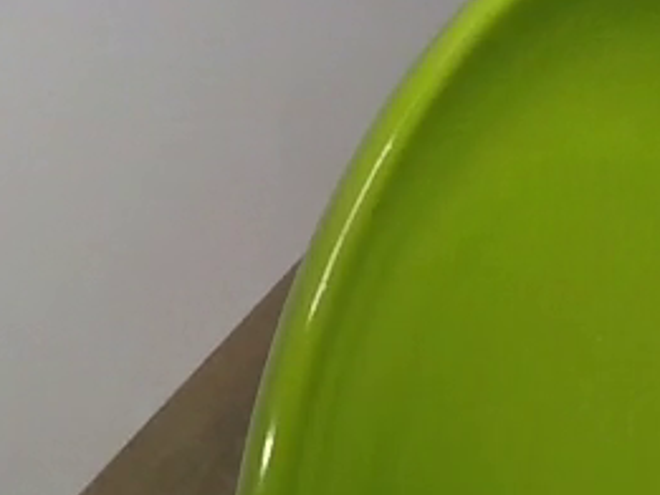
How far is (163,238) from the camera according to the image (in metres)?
0.645

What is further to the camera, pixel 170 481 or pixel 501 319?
pixel 170 481

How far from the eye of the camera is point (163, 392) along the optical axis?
0.677m

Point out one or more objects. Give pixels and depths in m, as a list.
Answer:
- round lime-green plate (585,395): 0.153 m

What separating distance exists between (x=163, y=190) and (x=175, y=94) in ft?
0.204

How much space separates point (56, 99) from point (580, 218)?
1.577 feet

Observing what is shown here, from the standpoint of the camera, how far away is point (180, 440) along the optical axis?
64.6cm

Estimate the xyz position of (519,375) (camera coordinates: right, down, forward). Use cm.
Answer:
(2.6, 1.8, 14.2)

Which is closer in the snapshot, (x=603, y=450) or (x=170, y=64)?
(x=603, y=450)

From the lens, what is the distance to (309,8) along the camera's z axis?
66.6 centimetres

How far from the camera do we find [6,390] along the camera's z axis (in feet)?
1.987

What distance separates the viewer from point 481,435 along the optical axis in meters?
0.138

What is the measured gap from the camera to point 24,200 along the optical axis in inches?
22.84

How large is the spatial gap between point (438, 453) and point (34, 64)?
48.8 centimetres

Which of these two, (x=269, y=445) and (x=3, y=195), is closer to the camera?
(x=269, y=445)

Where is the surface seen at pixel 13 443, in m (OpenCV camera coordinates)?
(-0.203, 0.126, 0.619)

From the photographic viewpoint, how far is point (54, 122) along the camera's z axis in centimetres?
58.0
